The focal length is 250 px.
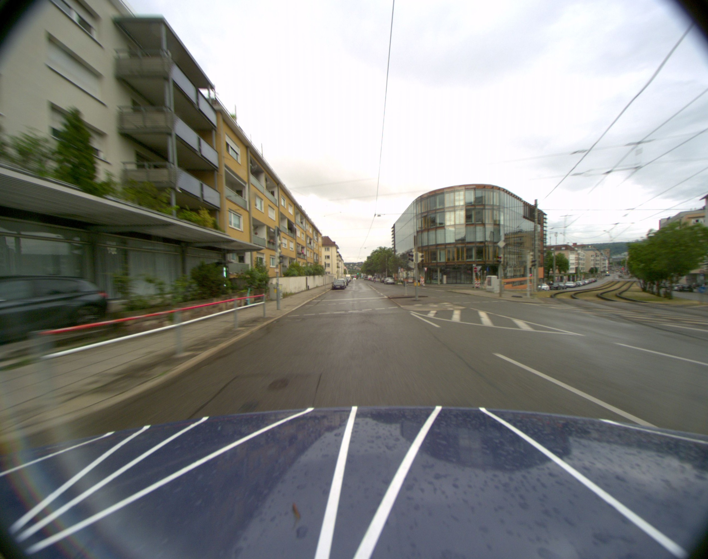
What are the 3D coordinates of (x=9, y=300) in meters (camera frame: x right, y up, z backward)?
(-8.37, -0.43, -6.02)

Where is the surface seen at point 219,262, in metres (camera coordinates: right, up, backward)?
(-9.41, 1.34, -17.19)

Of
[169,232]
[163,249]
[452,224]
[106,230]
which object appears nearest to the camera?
[106,230]

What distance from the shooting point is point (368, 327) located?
8.23 meters

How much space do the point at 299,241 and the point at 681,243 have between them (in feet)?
141

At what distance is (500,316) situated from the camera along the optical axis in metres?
9.58

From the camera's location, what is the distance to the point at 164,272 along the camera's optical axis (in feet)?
40.0

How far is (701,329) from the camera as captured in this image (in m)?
7.54

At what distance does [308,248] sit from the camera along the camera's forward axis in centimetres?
5119

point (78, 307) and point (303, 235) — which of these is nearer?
point (78, 307)

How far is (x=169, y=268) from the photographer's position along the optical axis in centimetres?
1250

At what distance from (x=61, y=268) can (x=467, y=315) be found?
14.1 m

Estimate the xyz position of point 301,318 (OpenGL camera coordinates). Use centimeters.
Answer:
(-238, -160, -1098)

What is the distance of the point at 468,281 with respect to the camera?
44216 millimetres

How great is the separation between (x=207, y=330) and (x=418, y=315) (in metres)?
7.84

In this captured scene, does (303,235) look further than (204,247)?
Yes

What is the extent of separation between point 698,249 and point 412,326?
27.4 m

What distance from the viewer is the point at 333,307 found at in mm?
14709

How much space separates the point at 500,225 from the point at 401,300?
36741mm

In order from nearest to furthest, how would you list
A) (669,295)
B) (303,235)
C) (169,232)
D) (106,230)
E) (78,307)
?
1. (78,307)
2. (106,230)
3. (169,232)
4. (669,295)
5. (303,235)

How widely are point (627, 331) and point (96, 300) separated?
47.9 ft

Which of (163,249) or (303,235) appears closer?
(163,249)

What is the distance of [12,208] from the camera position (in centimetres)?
583
